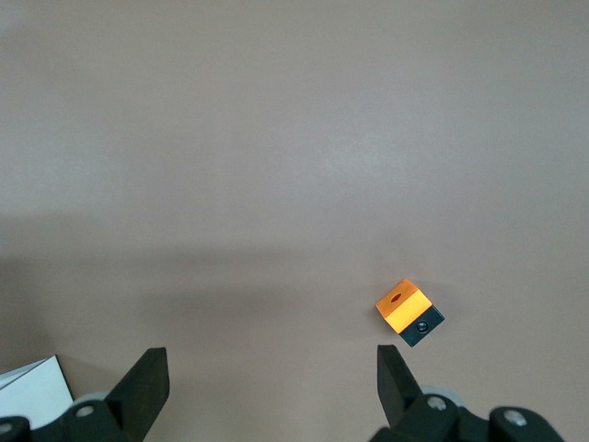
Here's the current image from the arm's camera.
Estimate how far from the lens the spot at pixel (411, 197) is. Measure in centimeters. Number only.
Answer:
61.5
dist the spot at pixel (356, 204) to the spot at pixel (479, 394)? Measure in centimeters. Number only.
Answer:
41.5
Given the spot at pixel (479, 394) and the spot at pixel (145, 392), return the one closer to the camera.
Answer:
spot at pixel (145, 392)
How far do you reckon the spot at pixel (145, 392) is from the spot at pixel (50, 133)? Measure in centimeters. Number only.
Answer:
65.4
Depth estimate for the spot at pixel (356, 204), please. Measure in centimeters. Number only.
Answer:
61.8
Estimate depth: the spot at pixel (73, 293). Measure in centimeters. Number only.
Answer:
63.9
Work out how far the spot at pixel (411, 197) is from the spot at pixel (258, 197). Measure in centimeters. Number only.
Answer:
26.6
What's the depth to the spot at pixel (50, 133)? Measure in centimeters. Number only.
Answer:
61.6
